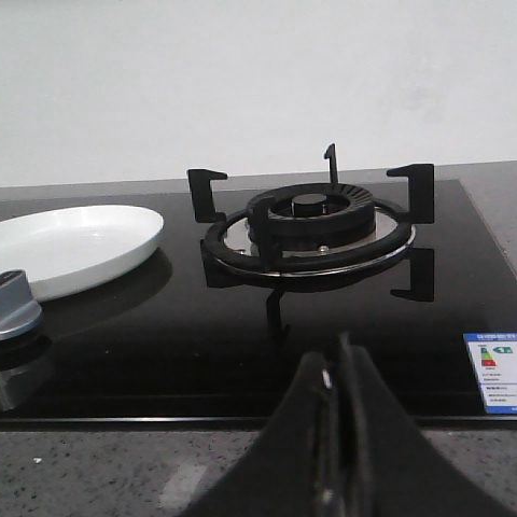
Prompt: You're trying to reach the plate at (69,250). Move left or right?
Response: left

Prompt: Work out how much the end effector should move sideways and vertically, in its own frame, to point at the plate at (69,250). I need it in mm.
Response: left: 227 millimeters; down: 94 millimeters

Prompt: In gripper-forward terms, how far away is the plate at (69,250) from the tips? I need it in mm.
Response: 330 millimeters

